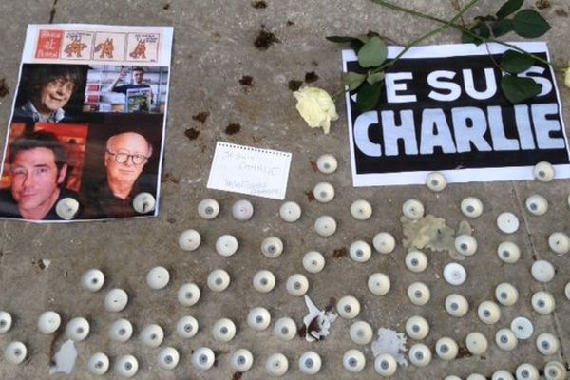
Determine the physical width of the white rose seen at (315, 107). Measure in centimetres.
That'd be about 8.0 cm.
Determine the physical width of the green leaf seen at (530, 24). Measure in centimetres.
That'd be about 4.6 cm.
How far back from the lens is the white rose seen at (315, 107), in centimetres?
143.4 cm or so.
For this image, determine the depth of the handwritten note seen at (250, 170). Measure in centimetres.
It's about 147.3 cm away.
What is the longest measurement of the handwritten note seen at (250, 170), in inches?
That's around 5.1 in.
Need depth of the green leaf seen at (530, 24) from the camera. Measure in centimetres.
About 146.7 cm.
